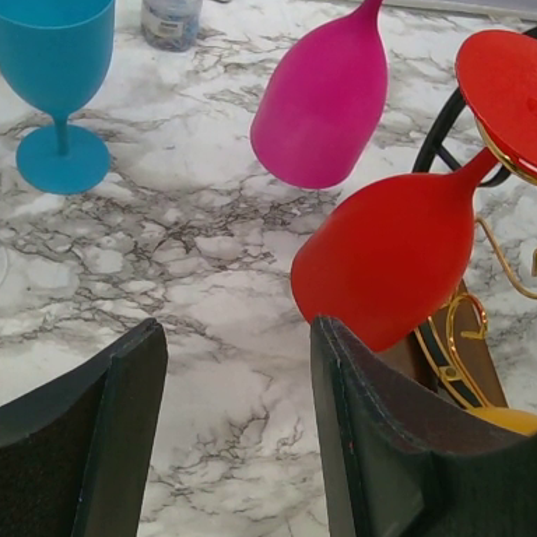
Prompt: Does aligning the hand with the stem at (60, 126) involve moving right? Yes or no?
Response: no

